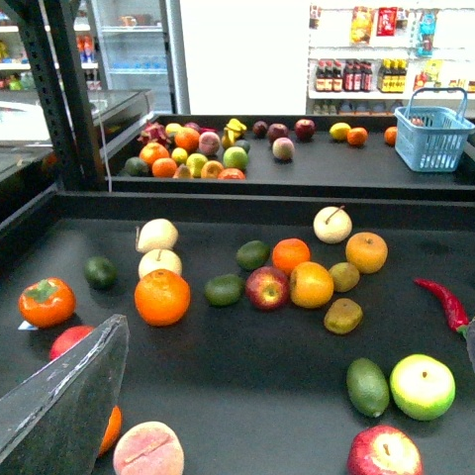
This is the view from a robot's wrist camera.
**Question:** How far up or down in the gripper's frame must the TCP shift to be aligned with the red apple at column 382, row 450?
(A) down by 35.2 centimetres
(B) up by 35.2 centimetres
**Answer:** (A) down by 35.2 centimetres

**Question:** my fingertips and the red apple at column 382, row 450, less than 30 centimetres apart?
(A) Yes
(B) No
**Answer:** (B) No

